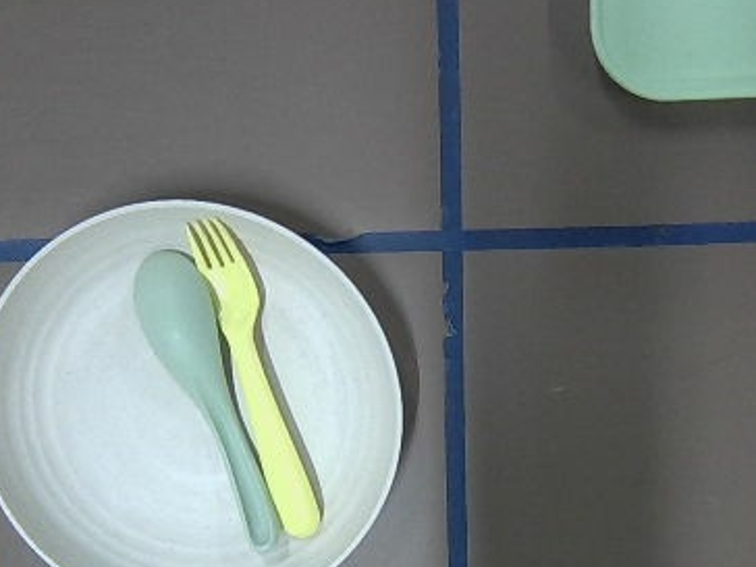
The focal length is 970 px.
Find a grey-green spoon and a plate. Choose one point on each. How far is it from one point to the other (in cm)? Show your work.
Grey-green spoon: pixel (173, 295), depth ≈ 44.3 cm
Plate: pixel (102, 466), depth ≈ 47.1 cm
Offset across the image ≈ 9.1 cm
Depth offset = 47.1 - 44.3 = 2.8 cm
Total distance = √(offset across the image² + depth offset²) = √(9.1² + 2.8²) = 9.5 cm
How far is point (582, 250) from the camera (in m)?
0.457
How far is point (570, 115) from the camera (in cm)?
44.5
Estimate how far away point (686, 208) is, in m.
0.454
